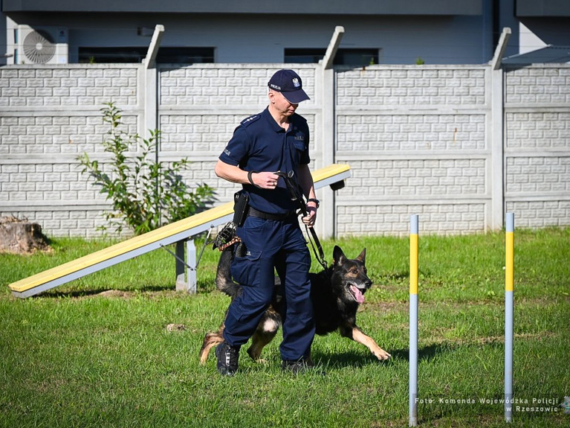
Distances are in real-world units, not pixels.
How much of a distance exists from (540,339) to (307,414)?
14.9ft

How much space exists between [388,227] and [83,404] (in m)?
16.7

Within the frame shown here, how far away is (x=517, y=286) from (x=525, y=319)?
124 inches

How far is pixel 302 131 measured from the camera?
36.1ft

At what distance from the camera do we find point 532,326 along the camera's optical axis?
46.9ft

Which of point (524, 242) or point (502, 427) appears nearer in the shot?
point (502, 427)

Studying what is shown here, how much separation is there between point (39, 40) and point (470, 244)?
10601 millimetres

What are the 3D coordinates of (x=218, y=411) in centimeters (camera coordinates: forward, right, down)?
(944, -40, 118)

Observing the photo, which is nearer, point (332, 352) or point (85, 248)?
point (332, 352)

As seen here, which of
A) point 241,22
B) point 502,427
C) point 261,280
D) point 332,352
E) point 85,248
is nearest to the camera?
point 502,427

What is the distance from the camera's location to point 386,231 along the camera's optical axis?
85.7 ft

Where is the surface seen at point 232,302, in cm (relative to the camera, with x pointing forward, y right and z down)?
(1107, -37, 62)

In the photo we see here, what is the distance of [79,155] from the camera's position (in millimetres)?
24868

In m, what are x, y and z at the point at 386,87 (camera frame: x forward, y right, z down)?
(25.79, 1.65, -2.06)

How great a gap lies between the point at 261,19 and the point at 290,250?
22378mm

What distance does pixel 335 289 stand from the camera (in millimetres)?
11409

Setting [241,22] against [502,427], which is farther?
[241,22]

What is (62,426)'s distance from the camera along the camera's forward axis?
8.89 m

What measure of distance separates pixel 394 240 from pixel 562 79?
440cm

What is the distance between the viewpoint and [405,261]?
21.2 meters

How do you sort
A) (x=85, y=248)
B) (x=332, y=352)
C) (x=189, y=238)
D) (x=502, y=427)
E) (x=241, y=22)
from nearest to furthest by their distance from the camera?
1. (x=502, y=427)
2. (x=332, y=352)
3. (x=189, y=238)
4. (x=85, y=248)
5. (x=241, y=22)

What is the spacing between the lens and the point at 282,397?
9914mm

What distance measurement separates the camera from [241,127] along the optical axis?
10701mm
